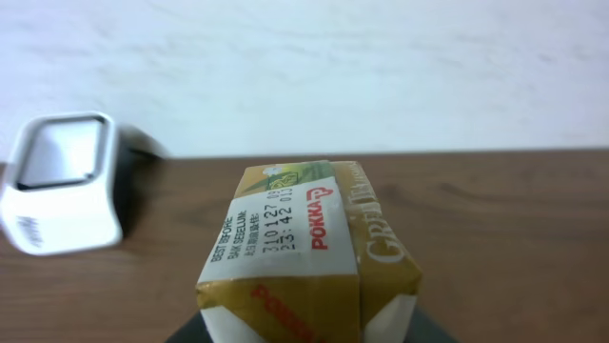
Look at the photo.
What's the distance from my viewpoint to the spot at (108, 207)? About 0.278 m from the camera.
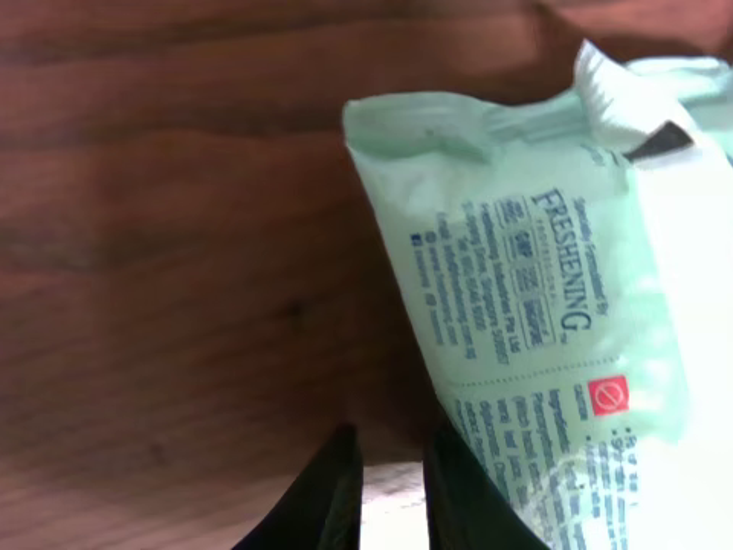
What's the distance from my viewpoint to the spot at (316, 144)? About 0.088 m from the camera.
